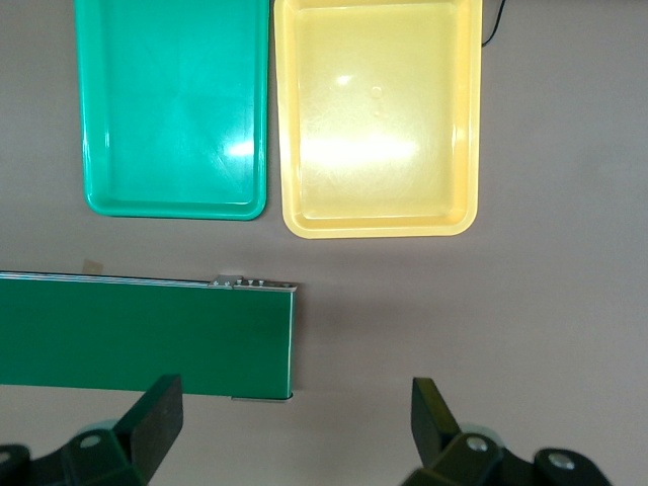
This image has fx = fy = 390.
Tell me how far into the scene the point at 234,333 sits, measured from the camera. Give it in centimeters. Leave out the unit.
51.9
i need the depth for the point at 417,281
Give it in centimeters. Leave out the unit.
57.1
What's the range from the camera to the point at 190,145? Give it in centimeters. Leave out the unit.
55.2
Is the point at 231,122 at less than 20 centimetres from the camera?
no
